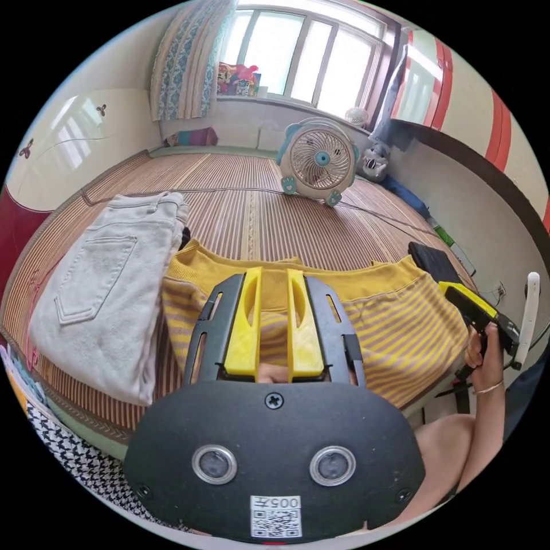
Q1. How far from the camera would you say the point at column 231, row 199 is? [inches] Roughly is fine. Leave out the unit.
A1. 17

Q2. camera to the point at column 409, row 363 distance pls
[inches] Roughly is fine. Leave out the unit.
A2. 7

Q3. What's the camera's distance to the point at column 243, row 241? [inches] Roughly is fine. Leave out the unit.
A3. 13

Q4. Which lies at the greater depth: the point at column 309, row 374 or the point at column 202, row 173?
A4. point at column 202, row 173

Q5. How far off is the point at column 286, row 179 from whoever took this picture? [inches] Roughly is fine. Leave out the unit.
A5. 19

Q6. Tell me how far into the scene the point at column 327, row 252 sits, measured from the camera. [inches] Roughly is fine. Leave out the unit.
A6. 14

